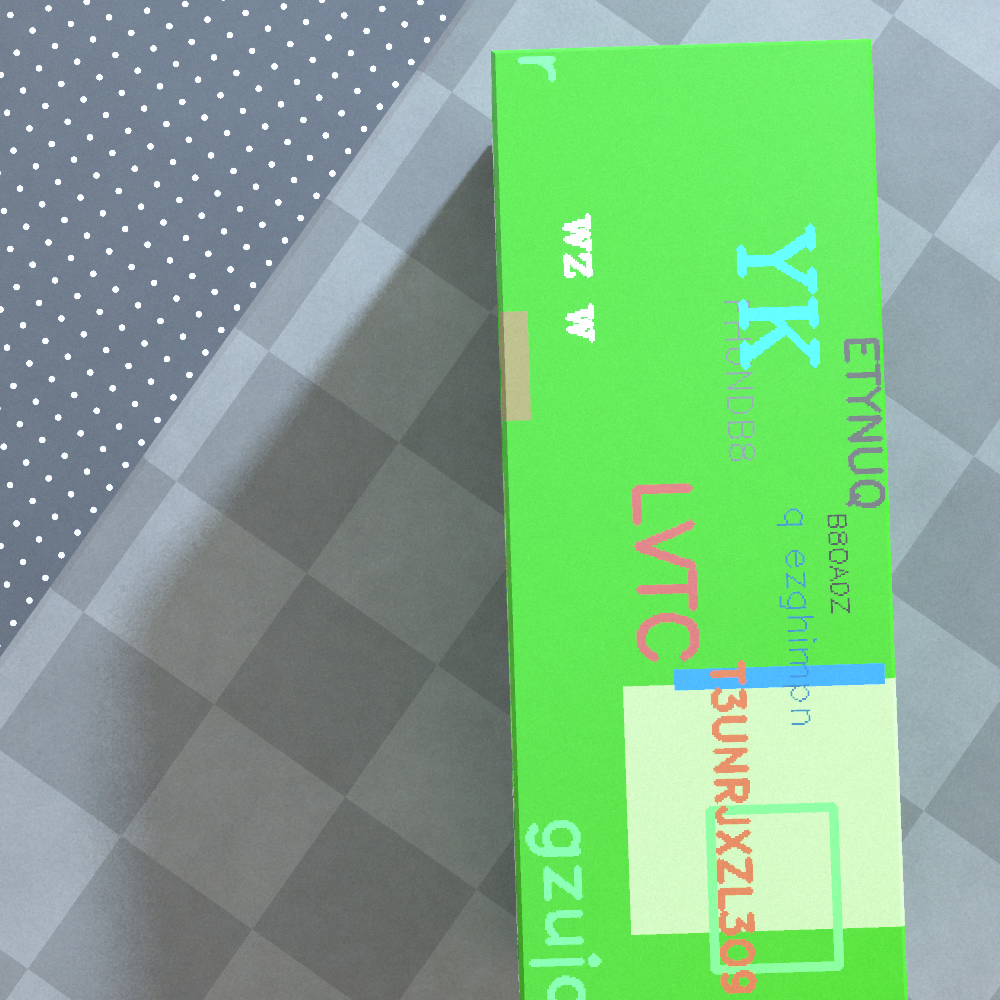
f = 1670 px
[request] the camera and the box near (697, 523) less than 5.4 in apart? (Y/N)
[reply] N
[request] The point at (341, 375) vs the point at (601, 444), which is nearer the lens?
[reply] The nearer to the camera, of the point at (341, 375) and the point at (601, 444), is the point at (601, 444).
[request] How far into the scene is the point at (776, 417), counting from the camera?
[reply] Looking through the camera, the point at (776, 417) is about 12.2 in away.
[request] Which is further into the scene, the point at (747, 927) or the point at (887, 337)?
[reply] Of the point at (747, 927) and the point at (887, 337), the more remote from the camera is the point at (887, 337).
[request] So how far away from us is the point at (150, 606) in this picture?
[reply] The point at (150, 606) is at a depth of 14.9 in.
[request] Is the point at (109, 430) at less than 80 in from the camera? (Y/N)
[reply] Y
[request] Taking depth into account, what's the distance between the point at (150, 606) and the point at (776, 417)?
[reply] Going straight from the point at (150, 606) to the point at (776, 417) covers 6.0 in.
